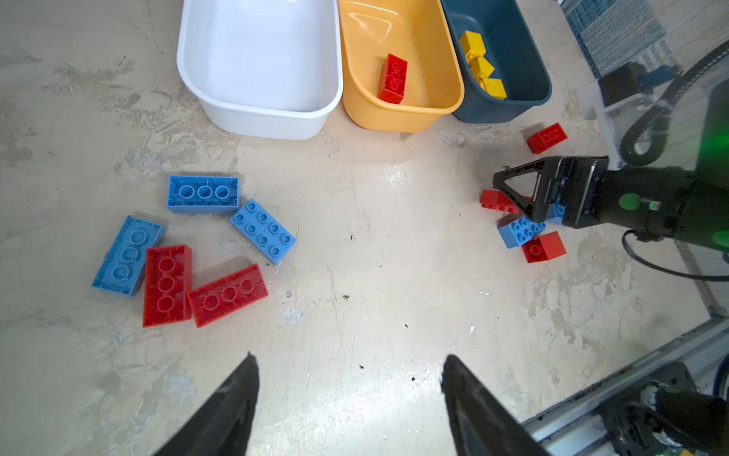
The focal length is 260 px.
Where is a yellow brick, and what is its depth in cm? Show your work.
Pixel: (472, 41)
Endpoints: (467, 31), (477, 57)
Apparent size = sqrt((477 - 467)^2 + (57 - 31)^2) = 28 px
True size ≈ 4.5 cm
Distance from the camera = focal length * true size / apparent size = 260 * 4.5 / 28 = 41.8 cm
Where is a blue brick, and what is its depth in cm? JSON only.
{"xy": [120, 276], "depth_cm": 22.9}
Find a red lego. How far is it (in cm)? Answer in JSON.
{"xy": [226, 295], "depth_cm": 24.4}
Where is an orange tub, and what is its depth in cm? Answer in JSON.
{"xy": [398, 27], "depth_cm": 42.9}
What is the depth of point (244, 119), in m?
0.27
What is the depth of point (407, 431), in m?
0.27
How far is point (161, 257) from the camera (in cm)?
23.5
